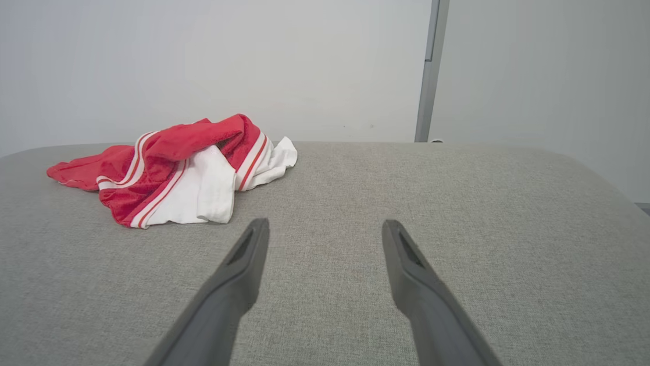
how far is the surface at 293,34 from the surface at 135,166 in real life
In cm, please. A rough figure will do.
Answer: 41 cm
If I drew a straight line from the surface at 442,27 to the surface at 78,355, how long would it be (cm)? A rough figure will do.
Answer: 69 cm
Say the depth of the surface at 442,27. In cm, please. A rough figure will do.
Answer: 56 cm
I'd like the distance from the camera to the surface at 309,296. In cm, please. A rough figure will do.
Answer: 23 cm
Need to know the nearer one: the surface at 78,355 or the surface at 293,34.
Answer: the surface at 78,355
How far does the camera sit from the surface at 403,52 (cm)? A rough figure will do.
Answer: 59 cm
